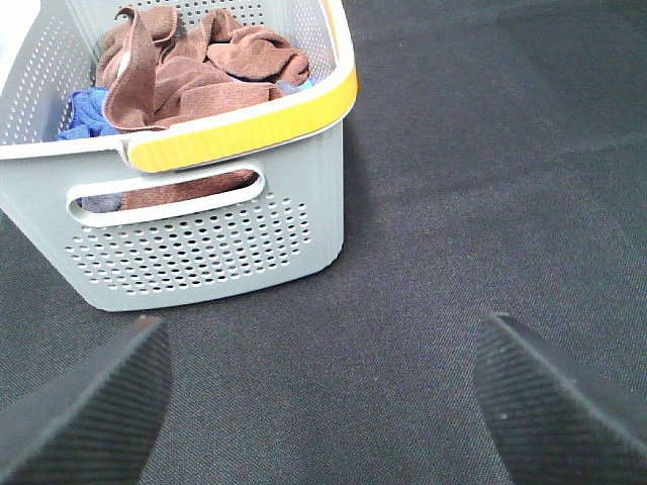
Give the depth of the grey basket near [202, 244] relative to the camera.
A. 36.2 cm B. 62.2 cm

A.

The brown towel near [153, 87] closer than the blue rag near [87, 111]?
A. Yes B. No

A.

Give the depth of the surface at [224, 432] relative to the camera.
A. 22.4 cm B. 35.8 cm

B.

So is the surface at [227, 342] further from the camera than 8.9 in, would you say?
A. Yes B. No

A.

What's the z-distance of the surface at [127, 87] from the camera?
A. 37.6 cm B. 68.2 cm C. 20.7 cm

A.

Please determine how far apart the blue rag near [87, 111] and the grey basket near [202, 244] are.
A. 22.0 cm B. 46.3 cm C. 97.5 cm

A.

